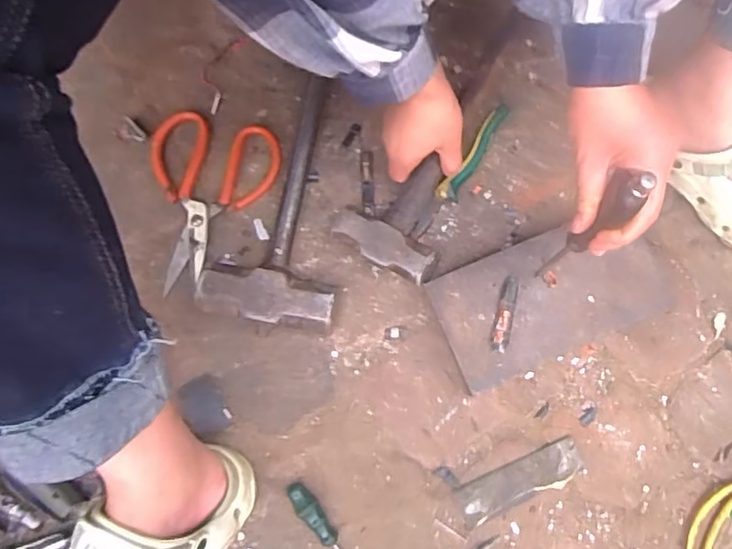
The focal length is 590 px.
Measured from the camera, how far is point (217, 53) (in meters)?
0.688

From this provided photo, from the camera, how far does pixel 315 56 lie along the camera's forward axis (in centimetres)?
42.4

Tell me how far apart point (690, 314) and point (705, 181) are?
0.143 meters

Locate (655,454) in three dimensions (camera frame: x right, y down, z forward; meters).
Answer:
(0.301, 0.187, 0.565)

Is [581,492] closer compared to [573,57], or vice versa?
[573,57]

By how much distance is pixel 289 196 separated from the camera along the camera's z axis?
24.29 inches

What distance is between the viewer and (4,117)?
0.281 meters

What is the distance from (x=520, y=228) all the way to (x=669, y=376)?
226mm

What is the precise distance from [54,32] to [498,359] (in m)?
0.405

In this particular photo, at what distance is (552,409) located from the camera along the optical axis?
585 mm

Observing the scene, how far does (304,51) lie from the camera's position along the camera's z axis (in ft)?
1.376

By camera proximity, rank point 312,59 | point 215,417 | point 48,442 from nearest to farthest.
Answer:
point 48,442 → point 312,59 → point 215,417

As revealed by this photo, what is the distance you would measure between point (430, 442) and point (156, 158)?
1.309ft

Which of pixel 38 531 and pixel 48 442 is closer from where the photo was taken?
pixel 48 442

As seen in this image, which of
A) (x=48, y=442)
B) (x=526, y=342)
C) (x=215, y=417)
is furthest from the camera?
(x=215, y=417)

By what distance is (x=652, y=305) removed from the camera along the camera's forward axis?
21.65 inches

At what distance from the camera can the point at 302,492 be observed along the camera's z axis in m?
0.568

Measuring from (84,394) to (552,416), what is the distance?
0.417 m

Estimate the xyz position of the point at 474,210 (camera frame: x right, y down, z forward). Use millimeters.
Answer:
(121, -69, 634)

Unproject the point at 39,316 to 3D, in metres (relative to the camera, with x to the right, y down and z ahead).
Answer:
(-0.162, 0.022, 0.335)

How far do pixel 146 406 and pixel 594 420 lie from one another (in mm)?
415

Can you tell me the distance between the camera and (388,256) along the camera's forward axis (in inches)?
22.70

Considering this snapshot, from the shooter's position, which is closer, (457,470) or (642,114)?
(642,114)
